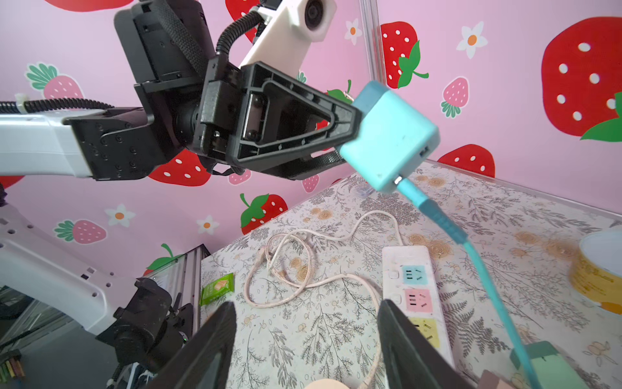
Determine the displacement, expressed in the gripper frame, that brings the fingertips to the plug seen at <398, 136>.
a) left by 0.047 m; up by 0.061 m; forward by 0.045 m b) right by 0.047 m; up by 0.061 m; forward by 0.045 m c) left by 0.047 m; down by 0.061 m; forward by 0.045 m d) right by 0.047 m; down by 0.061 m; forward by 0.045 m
b) right by 0.047 m; up by 0.061 m; forward by 0.045 m
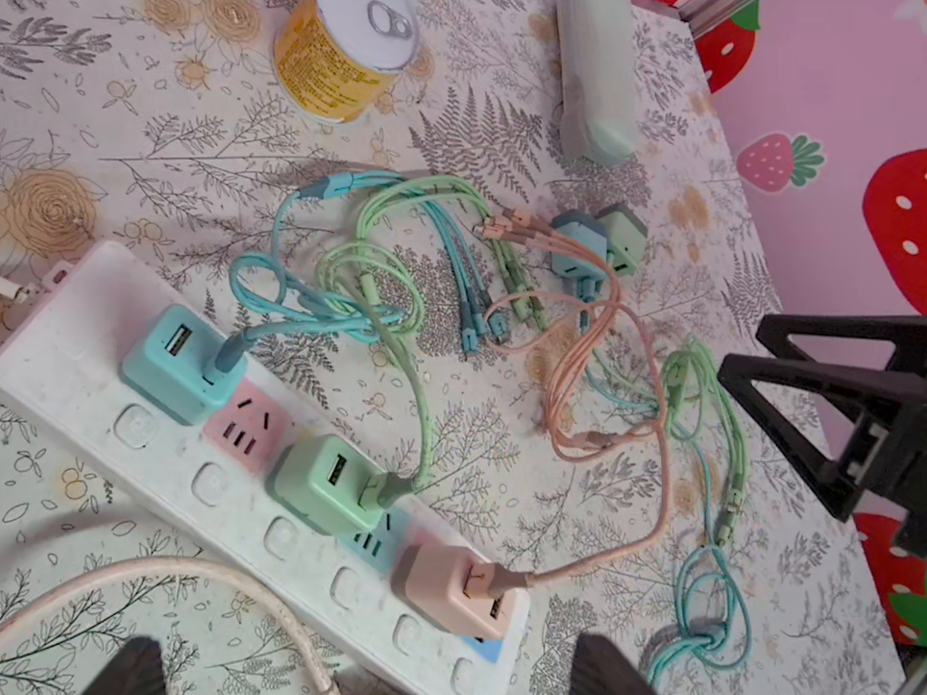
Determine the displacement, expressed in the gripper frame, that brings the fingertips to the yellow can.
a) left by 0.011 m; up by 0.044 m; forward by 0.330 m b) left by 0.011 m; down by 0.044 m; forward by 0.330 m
a) left by 0.011 m; up by 0.044 m; forward by 0.330 m
